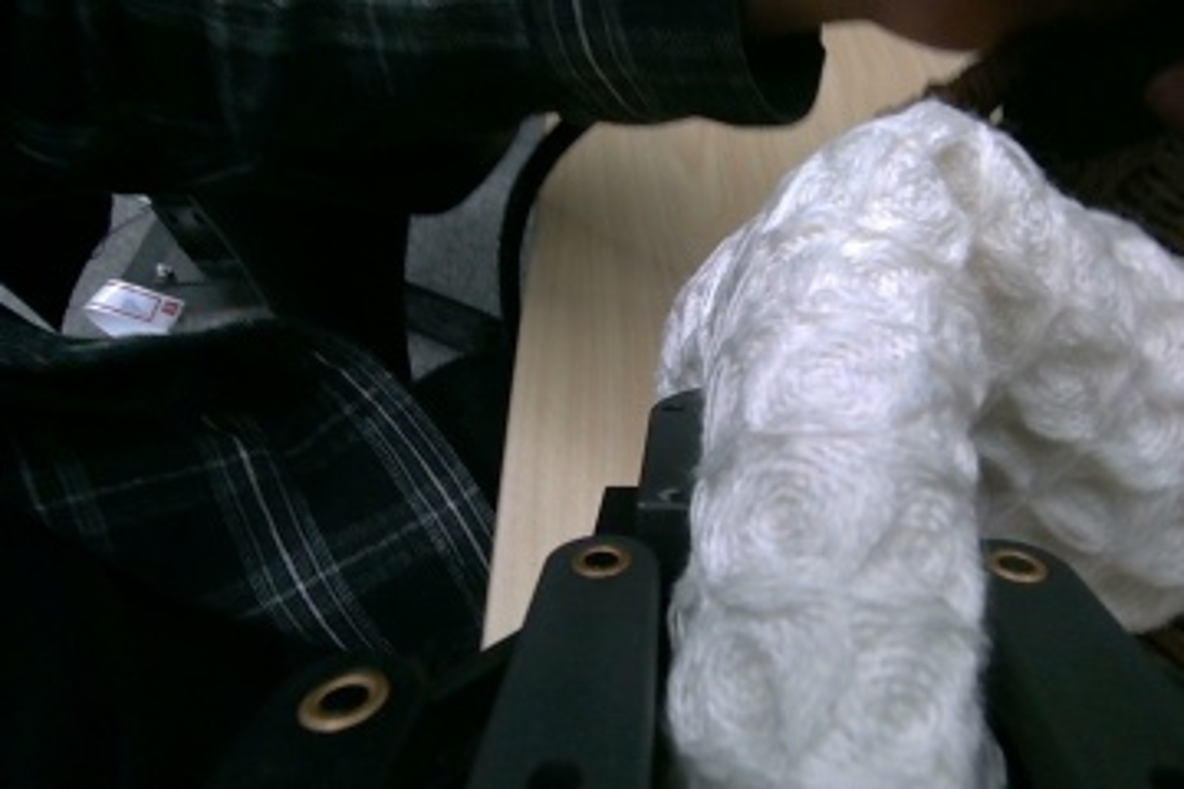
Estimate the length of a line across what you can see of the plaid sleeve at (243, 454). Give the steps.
Physical size ~ 9.0 cm
Edge pixels: (225, 612), (259, 325)
Size in pixels = sqrt((259 - 225)**2 + (612 - 325)**2) = 289 px
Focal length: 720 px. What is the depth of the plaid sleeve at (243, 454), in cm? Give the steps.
Depth = focal length * physical size / size in pixels = 720 * 9.0 / 289 = 22.4 cm
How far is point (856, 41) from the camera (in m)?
0.388
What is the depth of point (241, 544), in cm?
22.3
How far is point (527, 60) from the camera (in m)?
0.178
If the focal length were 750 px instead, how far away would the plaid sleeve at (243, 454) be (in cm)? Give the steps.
Depth = focal length * physical size / size in pixels = 750 * 9.0 / 289 = 23.4 cm
